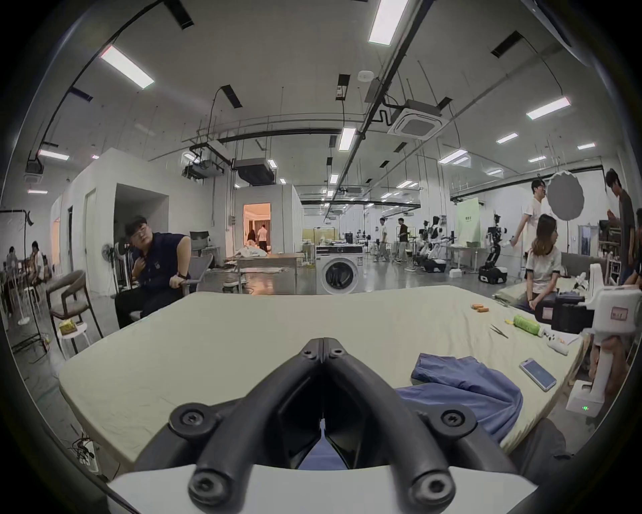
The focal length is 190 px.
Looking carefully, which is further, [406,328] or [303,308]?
[303,308]

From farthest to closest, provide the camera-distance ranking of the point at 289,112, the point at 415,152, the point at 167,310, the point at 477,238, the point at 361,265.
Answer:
the point at 415,152 → the point at 289,112 → the point at 477,238 → the point at 361,265 → the point at 167,310

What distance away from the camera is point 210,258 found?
5.453ft

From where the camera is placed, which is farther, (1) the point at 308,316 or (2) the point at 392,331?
(1) the point at 308,316

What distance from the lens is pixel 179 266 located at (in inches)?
44.43

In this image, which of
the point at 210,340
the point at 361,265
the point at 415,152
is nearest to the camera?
the point at 210,340

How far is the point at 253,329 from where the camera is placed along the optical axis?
0.718 meters

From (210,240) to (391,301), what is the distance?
6613 millimetres

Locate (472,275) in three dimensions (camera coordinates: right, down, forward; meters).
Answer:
(3.963, 0.485, 3.952)

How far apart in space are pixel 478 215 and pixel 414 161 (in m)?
4.313

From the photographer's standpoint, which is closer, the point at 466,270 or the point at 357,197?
the point at 466,270

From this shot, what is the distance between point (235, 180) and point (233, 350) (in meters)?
7.932

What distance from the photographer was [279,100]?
14.739 feet

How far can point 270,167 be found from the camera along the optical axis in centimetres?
618.6

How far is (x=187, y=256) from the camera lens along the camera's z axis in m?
1.145

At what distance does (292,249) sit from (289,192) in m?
2.213

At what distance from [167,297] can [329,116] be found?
6.842 metres

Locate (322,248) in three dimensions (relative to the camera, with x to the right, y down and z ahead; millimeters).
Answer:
(12, -113, 2302)

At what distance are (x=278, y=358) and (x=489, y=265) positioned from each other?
15.364ft

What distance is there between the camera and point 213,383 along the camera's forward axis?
0.376 metres

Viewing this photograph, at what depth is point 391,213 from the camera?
851.9cm

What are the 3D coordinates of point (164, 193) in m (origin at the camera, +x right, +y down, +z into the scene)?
(-4.417, -1.802, 3.916)

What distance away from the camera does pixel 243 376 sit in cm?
43.2
